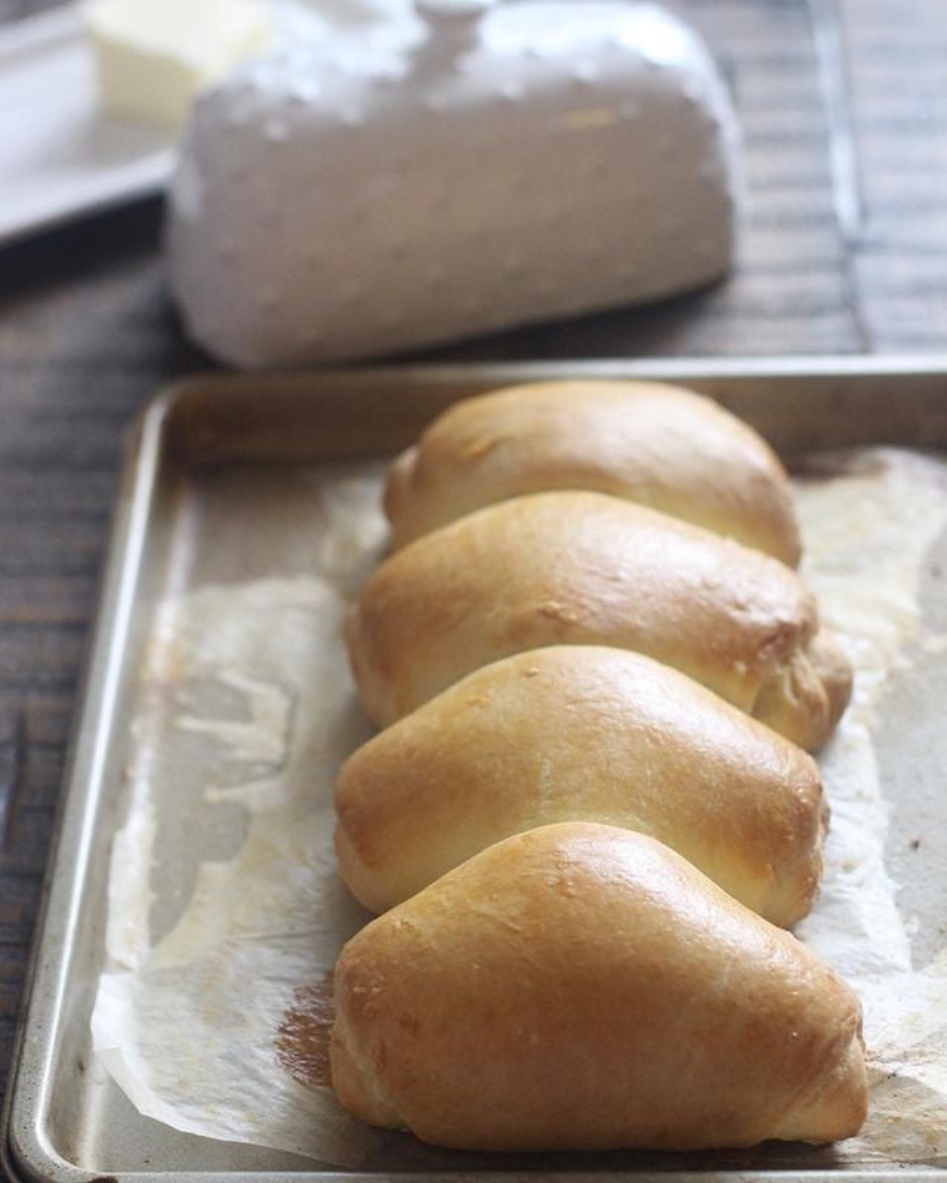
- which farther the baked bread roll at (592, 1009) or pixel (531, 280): Pixel (531, 280)
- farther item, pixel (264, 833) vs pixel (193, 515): Pixel (193, 515)
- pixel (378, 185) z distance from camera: 85 cm
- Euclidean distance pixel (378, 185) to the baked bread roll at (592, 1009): 35 cm
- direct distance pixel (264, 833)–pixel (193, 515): 15 cm
